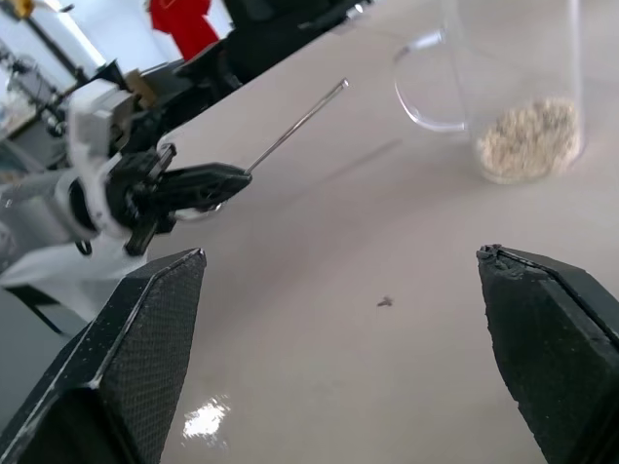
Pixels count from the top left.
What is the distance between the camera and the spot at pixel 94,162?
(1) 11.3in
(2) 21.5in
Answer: (1)
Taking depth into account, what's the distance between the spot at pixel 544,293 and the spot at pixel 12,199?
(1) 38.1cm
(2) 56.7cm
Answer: (1)
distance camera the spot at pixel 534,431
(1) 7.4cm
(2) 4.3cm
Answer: (1)
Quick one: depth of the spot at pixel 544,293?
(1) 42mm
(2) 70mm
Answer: (2)
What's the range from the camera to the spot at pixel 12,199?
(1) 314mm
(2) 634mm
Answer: (1)
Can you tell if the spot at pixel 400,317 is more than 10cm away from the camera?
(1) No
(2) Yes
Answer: (2)
